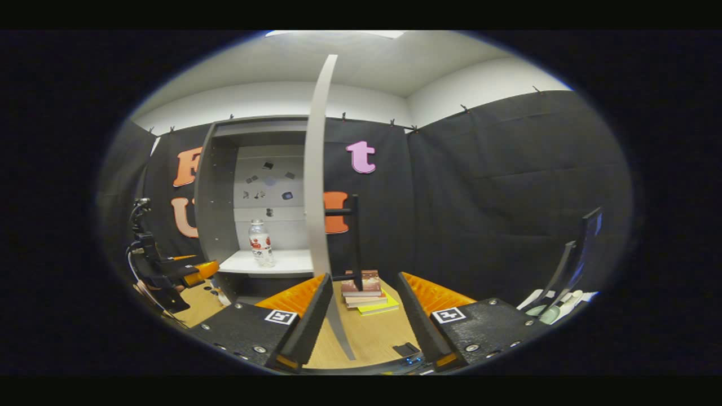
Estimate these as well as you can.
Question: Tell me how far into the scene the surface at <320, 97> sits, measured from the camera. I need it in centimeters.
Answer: 14.3 cm

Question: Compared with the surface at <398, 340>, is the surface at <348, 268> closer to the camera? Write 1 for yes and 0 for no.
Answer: 0

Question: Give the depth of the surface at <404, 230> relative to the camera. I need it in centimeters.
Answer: 116.5 cm

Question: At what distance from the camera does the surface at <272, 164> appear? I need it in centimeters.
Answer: 74.0 cm

